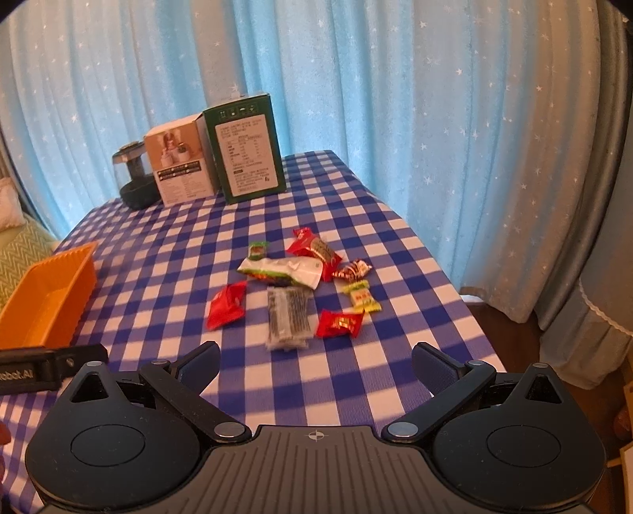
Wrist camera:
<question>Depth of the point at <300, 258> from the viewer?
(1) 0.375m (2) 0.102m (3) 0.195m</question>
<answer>1</answer>
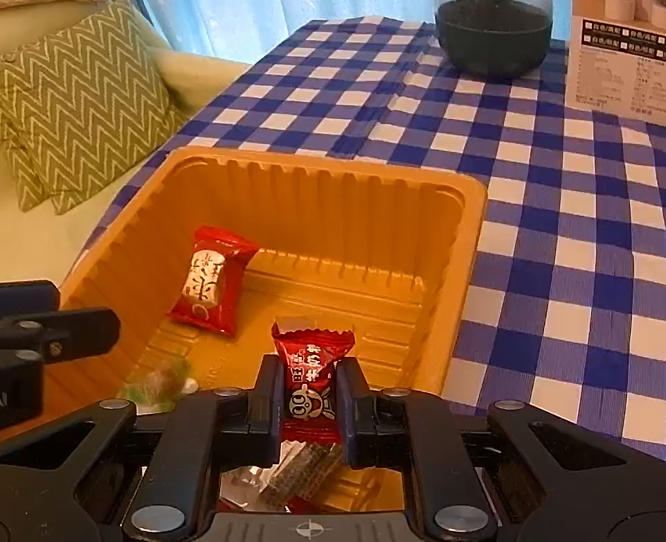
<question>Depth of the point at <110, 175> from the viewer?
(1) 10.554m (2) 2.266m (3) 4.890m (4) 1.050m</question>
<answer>4</answer>
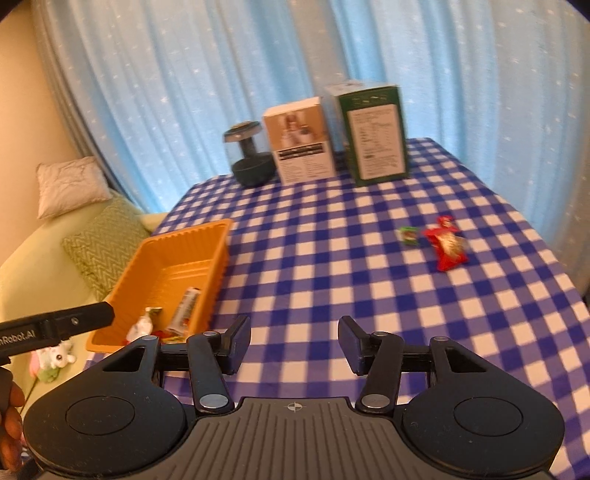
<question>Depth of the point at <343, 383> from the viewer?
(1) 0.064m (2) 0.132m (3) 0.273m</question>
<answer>3</answer>
